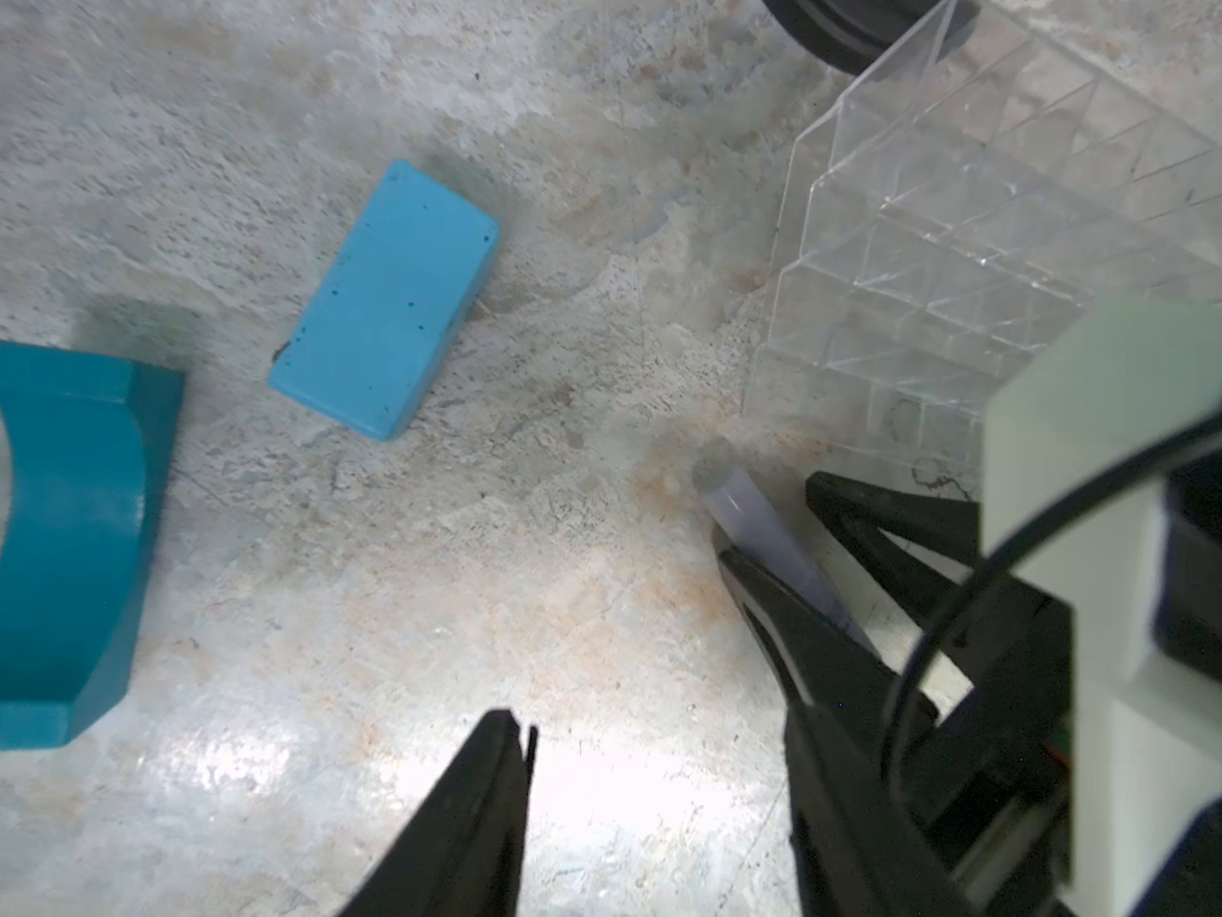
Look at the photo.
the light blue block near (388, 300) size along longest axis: 5.7 cm
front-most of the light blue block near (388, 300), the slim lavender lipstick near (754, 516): the light blue block
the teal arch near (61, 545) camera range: 13.1 cm
